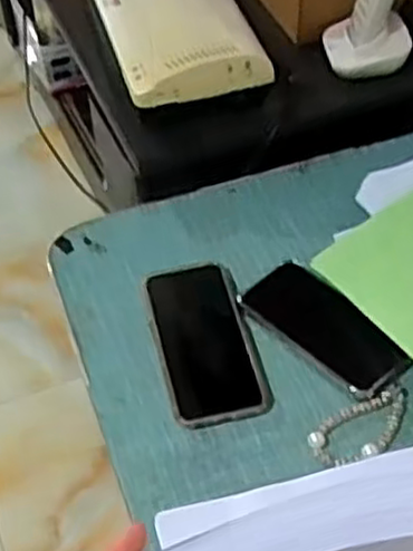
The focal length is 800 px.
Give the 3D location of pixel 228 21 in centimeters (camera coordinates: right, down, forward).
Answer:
(2.1, -25.4, 84.0)

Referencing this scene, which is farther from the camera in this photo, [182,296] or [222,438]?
[182,296]

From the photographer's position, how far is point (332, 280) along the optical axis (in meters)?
0.730

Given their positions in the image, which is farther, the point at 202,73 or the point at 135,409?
the point at 202,73

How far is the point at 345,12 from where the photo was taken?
2.872ft

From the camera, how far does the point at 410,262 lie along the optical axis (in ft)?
2.373

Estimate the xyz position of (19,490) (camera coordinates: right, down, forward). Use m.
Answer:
(-0.293, 0.336, 1.212)

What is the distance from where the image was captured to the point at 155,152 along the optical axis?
2.756ft

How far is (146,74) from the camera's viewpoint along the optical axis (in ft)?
2.618

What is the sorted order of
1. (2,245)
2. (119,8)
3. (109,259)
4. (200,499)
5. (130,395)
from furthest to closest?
1. (2,245)
2. (119,8)
3. (109,259)
4. (130,395)
5. (200,499)

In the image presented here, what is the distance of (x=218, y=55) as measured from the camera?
808mm

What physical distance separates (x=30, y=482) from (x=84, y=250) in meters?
0.587

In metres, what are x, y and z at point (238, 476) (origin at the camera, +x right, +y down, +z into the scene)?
(0.025, 0.158, 0.617)

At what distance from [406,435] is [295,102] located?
366 millimetres

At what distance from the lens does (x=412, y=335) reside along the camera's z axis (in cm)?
68.5

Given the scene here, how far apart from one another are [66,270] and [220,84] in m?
0.233

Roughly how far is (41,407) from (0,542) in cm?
27.4

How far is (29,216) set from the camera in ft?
4.844

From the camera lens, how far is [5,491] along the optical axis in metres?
1.198

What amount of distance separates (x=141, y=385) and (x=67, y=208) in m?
0.864

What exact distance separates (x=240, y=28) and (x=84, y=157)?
2.304ft

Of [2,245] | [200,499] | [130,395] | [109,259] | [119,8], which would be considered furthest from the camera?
[2,245]
